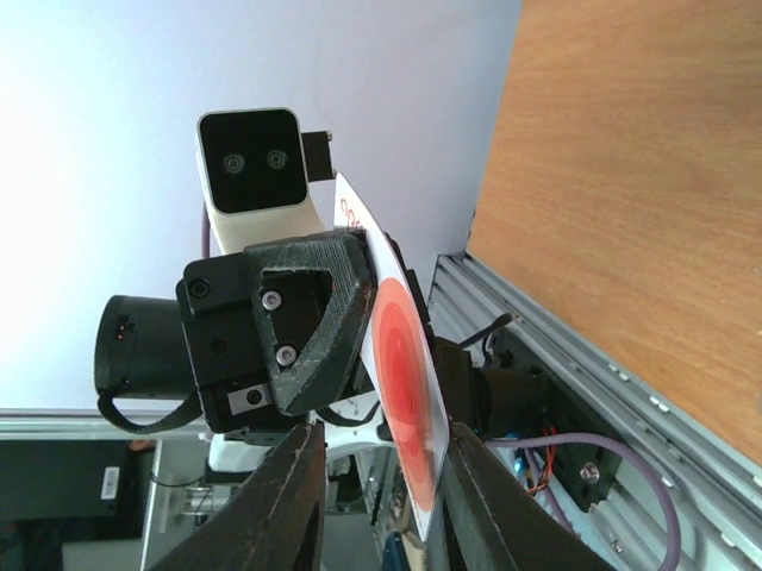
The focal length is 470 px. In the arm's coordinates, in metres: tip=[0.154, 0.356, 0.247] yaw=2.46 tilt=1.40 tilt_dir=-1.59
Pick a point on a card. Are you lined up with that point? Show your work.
Card: at (395, 353)
Going straight down, the gripper lands at: (435, 449)
Gap right in the picture ≈ -0.012 m
Gap up in the picture ≈ 0.023 m
Picture right, in the arm's axes = (cos(yaw), sin(yaw)) = (cos(2.46), sin(2.46)) = (-0.777, 0.630)
Picture up, in the arm's axes = (-sin(yaw), cos(yaw)) = (-0.630, -0.777)
Move = gap right × picture right + gap up × picture up = -0.012 × (-0.777, 0.630) + 0.023 × (-0.630, -0.777) = (-0.005, -0.025) m
Target = tip + move = (0.154, 0.356) + (-0.005, -0.025) = (0.149, 0.331) m
Distance to move = √((-0.005)² + (-0.025)²) = 0.025 m
Lined up (within 0.02 m)? 0.025 ≥ 0.02, so no
